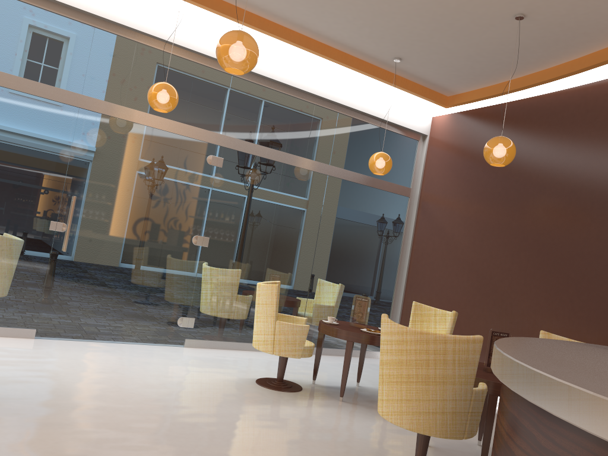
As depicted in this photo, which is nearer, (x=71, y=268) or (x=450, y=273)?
(x=71, y=268)

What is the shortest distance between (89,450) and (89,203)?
3298mm

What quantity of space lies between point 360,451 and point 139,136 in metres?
4.14

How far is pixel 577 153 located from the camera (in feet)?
19.6

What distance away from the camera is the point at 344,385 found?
16.7 ft

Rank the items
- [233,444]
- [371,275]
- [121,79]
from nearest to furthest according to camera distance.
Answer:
[233,444] → [121,79] → [371,275]

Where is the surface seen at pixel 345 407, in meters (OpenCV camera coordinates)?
(0.38, 1.67, 4.90)

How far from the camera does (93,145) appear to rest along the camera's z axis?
5.76m

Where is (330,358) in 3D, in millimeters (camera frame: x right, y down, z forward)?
(365, 1802, 7279)

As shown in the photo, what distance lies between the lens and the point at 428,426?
3.27 metres

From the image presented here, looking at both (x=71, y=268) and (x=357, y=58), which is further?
(x=357, y=58)

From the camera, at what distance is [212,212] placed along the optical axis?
650 centimetres

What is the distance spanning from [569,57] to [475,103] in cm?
169

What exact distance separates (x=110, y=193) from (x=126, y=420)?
297cm

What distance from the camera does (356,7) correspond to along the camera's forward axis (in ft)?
18.2

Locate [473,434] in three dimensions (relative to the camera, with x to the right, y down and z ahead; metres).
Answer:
(1.09, 1.33, 3.39)

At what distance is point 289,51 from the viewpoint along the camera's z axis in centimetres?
673

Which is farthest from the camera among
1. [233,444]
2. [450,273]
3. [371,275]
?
[371,275]

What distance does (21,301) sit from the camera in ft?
17.9

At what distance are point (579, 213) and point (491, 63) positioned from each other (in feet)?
6.78

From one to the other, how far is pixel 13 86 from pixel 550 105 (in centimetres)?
604

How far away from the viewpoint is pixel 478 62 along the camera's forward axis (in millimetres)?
6389

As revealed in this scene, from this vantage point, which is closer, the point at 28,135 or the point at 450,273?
the point at 28,135
